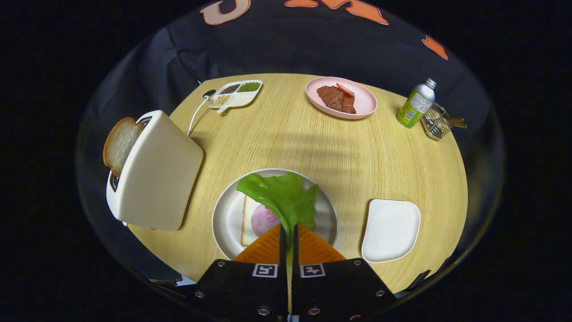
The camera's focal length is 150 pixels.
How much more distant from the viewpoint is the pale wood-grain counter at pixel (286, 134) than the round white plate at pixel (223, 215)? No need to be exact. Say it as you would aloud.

ten centimetres

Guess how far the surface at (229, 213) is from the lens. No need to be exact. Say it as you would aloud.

twenty-three centimetres

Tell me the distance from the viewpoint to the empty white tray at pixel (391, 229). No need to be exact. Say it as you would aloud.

twenty-one centimetres

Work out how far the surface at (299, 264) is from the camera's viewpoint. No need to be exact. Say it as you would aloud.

seven centimetres

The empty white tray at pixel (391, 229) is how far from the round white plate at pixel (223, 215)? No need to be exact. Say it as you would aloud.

thirty-one centimetres

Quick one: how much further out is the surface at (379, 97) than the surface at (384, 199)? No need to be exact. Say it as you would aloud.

sixteen centimetres

